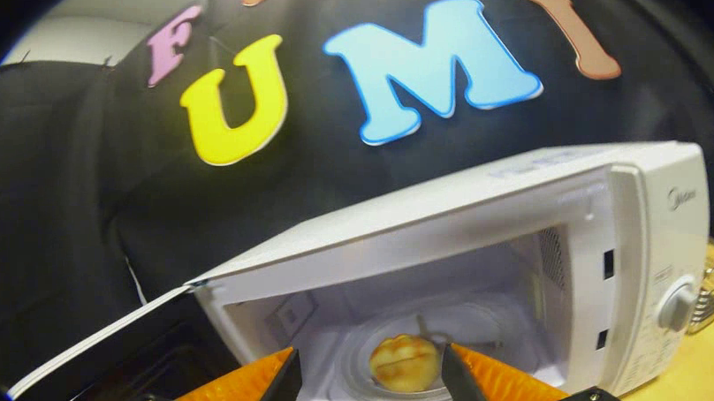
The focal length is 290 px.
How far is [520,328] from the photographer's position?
9.92 inches

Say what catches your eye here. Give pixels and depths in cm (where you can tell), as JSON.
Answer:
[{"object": "bun", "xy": [403, 363], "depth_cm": 22.7}, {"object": "pale room wall", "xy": [81, 37]}, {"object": "turntable", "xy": [363, 377], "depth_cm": 25.1}, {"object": "open microwave", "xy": [646, 262]}, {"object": "small wire basket", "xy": [708, 298]}]

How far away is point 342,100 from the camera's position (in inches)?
21.03

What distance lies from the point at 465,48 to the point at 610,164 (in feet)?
1.490

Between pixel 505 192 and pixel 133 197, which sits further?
pixel 133 197

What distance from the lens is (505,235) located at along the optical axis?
13.1cm

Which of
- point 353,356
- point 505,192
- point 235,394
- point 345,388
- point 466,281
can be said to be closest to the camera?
point 235,394

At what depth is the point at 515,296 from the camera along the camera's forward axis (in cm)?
31.2

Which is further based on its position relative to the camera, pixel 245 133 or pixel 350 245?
pixel 245 133

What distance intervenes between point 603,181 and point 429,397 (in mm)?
244

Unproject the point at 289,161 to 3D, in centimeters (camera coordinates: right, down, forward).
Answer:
(-13.7, -9.4, 57.5)

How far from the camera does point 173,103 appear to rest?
642 millimetres

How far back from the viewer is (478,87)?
1.470ft

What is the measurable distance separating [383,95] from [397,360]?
1.583ft

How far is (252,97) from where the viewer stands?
0.585 metres

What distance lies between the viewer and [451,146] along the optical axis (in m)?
0.484

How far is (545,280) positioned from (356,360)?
0.228 metres

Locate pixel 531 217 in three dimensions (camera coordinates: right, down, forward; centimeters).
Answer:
(8.8, 0.7, 12.7)
